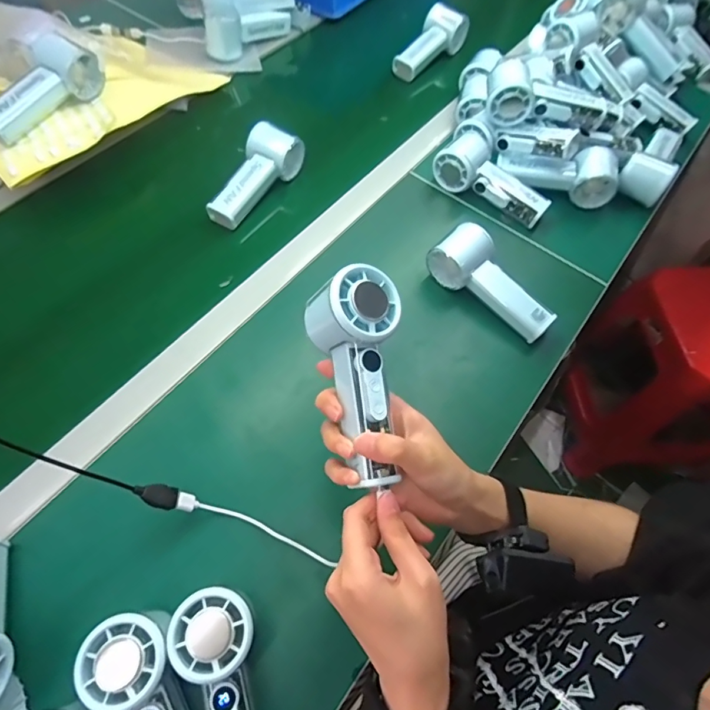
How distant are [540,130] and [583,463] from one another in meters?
0.92

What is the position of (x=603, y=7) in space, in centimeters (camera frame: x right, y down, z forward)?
(38.7, -54.0, 72.1)

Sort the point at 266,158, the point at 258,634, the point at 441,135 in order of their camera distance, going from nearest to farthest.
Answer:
the point at 258,634, the point at 266,158, the point at 441,135

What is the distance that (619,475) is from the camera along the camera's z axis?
3.917 ft

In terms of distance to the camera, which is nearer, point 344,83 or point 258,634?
point 258,634

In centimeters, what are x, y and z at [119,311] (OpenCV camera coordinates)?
(-41.3, -7.7, 81.4)

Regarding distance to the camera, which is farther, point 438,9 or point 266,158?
point 438,9

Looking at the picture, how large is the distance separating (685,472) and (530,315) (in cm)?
88.1

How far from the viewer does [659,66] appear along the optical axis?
726 millimetres

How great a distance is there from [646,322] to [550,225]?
517 mm

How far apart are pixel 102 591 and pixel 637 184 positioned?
2.521 feet

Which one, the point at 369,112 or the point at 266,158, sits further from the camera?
the point at 369,112

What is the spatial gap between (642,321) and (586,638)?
832 mm

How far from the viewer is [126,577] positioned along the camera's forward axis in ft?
1.33

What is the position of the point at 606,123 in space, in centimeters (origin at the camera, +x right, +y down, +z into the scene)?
(34.5, -31.8, 63.6)

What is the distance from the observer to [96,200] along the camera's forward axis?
2.412 ft

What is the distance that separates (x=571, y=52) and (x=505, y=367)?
472 millimetres

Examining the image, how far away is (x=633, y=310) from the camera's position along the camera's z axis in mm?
988

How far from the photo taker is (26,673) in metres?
0.35

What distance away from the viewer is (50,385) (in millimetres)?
775

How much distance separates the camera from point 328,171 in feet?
3.88

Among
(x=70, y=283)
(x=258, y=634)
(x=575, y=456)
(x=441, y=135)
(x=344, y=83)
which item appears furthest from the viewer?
(x=575, y=456)

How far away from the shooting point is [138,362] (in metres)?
0.85
